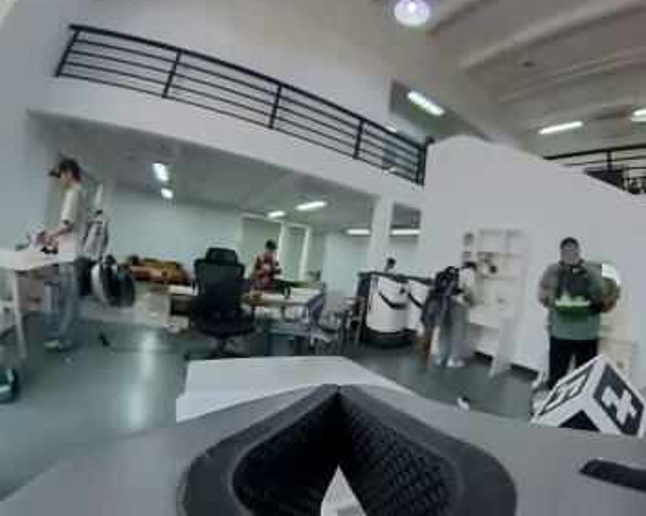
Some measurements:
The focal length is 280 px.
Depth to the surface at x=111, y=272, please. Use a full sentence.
The photo places the surface at x=111, y=272 at a depth of 423 centimeters.

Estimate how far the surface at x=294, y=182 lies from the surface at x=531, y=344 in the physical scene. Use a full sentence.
The straight-line distance between the surface at x=531, y=344 and the surface at x=294, y=182 is 428 centimeters.

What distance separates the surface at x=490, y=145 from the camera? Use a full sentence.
From the viewpoint of this photo, the surface at x=490, y=145 is 369 centimeters away.

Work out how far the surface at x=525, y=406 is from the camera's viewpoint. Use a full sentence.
The z-distance from the camera to the surface at x=525, y=406 is 210 centimeters.

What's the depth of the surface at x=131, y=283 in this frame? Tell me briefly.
The depth of the surface at x=131, y=283 is 447 centimeters.

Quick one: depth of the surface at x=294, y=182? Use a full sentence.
The distance from the camera to the surface at x=294, y=182 is 464 centimeters.

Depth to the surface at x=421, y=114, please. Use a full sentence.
The distance from the camera to the surface at x=421, y=114 is 647 centimeters.

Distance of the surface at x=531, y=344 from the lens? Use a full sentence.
The camera is separated from the surface at x=531, y=344 by 293 centimeters.

